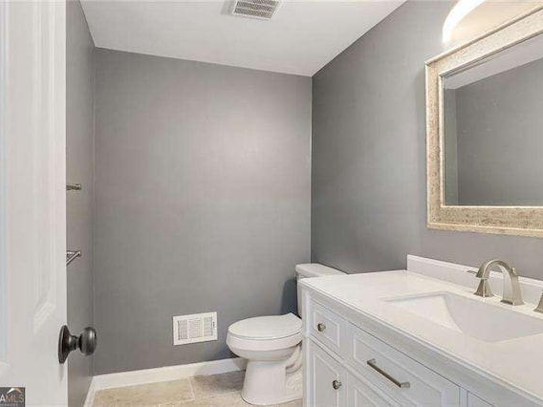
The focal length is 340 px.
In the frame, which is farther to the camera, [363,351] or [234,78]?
[234,78]

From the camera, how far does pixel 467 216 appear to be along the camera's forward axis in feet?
4.77

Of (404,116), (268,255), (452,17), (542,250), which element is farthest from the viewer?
(268,255)

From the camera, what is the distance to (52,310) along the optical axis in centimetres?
66

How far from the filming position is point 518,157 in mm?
1273

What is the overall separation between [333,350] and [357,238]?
38.0 inches

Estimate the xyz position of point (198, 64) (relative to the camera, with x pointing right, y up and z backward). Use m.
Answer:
(-0.54, 1.02, -2.51)

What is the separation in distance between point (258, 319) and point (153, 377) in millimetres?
840

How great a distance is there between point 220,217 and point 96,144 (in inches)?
38.0

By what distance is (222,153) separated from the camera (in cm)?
256

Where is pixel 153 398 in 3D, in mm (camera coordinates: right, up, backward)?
(-749, -1241, -2172)

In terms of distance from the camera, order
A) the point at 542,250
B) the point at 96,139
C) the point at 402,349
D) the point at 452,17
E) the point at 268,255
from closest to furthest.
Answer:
the point at 402,349 < the point at 542,250 < the point at 452,17 < the point at 96,139 < the point at 268,255

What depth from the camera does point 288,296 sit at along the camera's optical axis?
2.71m

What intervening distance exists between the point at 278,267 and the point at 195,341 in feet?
2.66

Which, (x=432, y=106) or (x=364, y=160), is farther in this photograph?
(x=364, y=160)

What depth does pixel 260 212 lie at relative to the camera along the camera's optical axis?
265 cm

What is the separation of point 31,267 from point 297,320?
2.00 meters

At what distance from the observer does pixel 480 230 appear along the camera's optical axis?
139cm

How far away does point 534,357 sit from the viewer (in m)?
0.78

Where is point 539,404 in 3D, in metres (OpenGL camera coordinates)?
(0.49, -0.37, -0.63)

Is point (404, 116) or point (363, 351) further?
point (404, 116)

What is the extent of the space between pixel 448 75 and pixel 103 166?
6.85 feet

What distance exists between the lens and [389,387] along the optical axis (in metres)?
1.04
